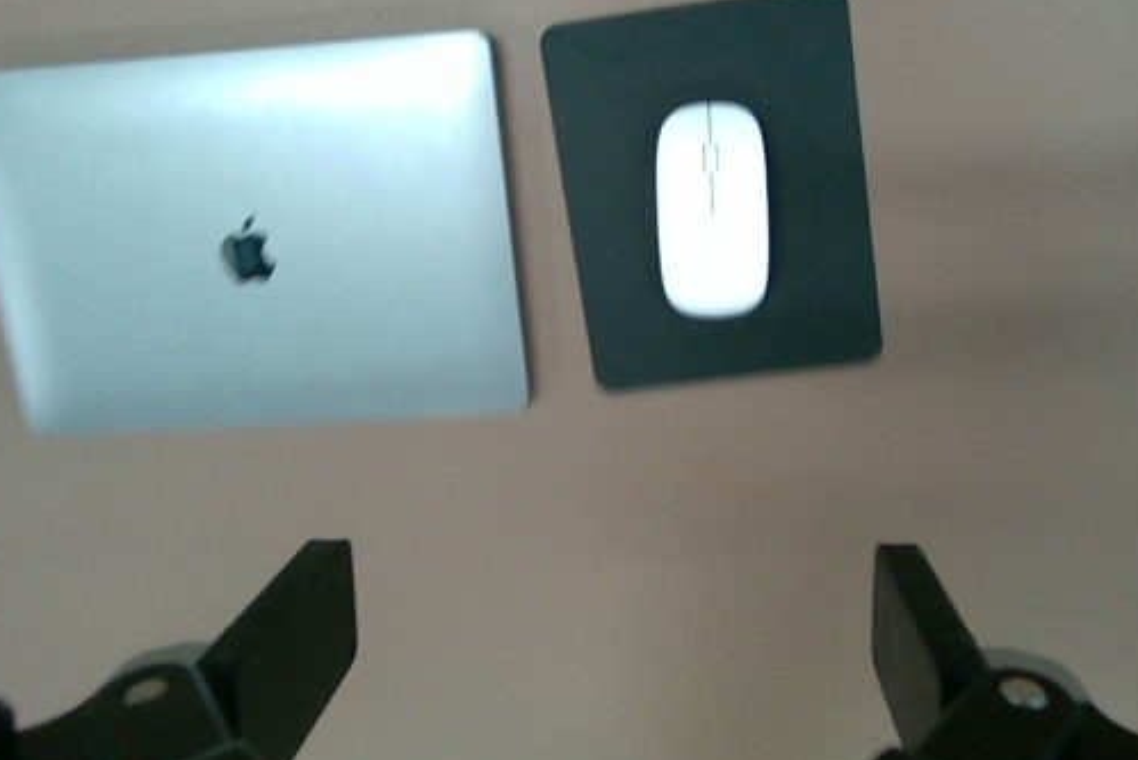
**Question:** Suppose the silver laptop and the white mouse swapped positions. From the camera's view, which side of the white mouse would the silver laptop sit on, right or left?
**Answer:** right

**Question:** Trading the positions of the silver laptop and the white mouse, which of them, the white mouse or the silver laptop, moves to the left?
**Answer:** the white mouse

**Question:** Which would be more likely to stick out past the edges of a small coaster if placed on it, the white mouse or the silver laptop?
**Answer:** the silver laptop

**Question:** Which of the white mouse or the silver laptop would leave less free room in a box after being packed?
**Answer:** the silver laptop

